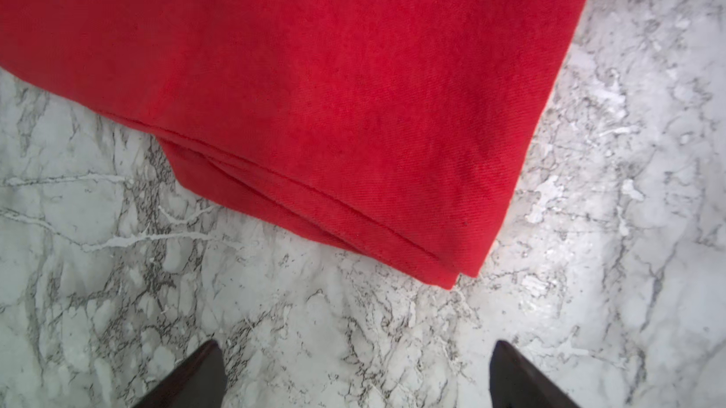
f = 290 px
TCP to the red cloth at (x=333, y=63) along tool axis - 12 centimeters
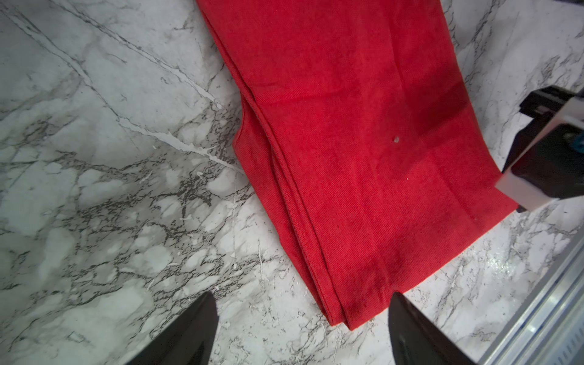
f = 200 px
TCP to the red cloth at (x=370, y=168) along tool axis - 13 centimeters
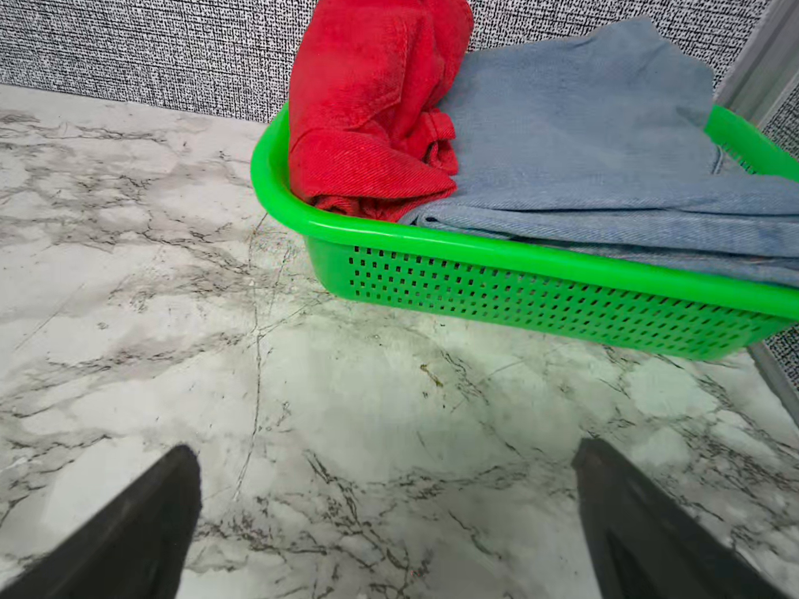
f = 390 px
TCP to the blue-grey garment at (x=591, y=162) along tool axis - 23 centimeters
